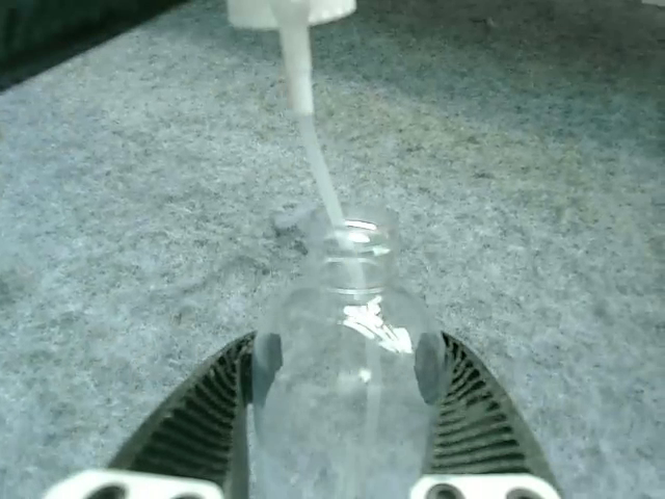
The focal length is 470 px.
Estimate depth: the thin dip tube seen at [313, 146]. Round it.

Depth: 26 centimeters.

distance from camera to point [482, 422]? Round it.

That's 9 centimeters.

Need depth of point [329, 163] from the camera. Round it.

About 26 centimeters from the camera.

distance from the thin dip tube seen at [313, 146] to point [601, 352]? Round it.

approx 17 centimeters

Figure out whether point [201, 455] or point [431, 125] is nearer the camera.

Point [201, 455] is closer to the camera.

